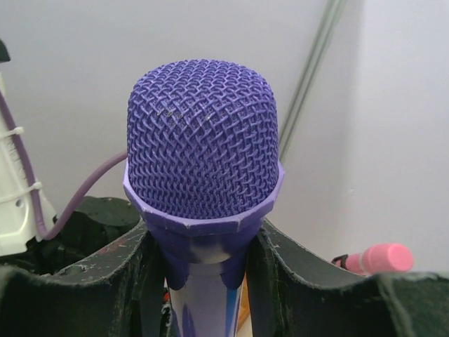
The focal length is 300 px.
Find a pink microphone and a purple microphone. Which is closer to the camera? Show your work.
Pink microphone: pixel (388, 256), depth ≈ 38.9 cm
Purple microphone: pixel (202, 180), depth ≈ 7.8 cm
Depths: 7.8 < 38.9
Closer: purple microphone
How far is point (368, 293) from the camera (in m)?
0.036
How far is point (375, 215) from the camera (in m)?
0.684
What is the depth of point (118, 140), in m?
0.696
